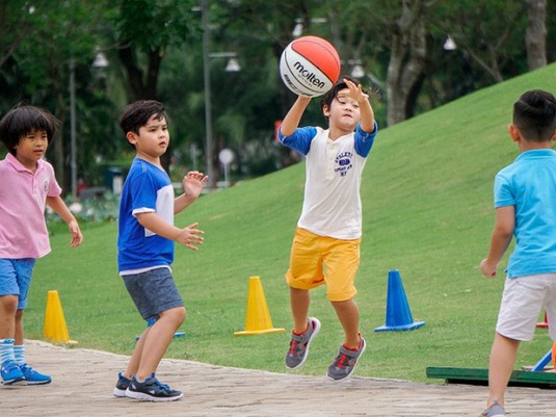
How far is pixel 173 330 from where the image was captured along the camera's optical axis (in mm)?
13962

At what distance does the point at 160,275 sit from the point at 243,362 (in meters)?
3.85

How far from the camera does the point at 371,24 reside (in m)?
74.6

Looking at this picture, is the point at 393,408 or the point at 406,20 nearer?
the point at 393,408

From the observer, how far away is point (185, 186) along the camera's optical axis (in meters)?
14.4

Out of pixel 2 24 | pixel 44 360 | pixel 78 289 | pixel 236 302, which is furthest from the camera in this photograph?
pixel 2 24

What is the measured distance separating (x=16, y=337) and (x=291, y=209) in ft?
87.5

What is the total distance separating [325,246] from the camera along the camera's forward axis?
1500cm

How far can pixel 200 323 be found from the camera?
23.0 metres

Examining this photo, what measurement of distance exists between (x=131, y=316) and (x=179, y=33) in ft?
152

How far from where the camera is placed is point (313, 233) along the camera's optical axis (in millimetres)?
15073

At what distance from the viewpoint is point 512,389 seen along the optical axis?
45.8ft

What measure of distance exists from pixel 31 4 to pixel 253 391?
48.2m

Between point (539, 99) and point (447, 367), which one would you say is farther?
point (447, 367)

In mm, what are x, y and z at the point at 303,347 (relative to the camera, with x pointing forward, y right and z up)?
(15721, 174, -933)

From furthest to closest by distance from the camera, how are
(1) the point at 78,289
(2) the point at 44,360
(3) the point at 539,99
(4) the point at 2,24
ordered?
(4) the point at 2,24, (1) the point at 78,289, (2) the point at 44,360, (3) the point at 539,99

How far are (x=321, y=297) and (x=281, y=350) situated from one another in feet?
23.7

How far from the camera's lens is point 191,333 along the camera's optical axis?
21702mm

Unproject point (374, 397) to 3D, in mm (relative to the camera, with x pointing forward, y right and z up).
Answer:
(13672, 563, -1102)

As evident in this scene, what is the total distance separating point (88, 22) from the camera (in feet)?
224

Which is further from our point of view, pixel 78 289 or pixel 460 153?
pixel 460 153

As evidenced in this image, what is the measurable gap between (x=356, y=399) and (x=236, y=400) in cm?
72

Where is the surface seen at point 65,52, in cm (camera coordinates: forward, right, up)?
(7224, -652, 479)
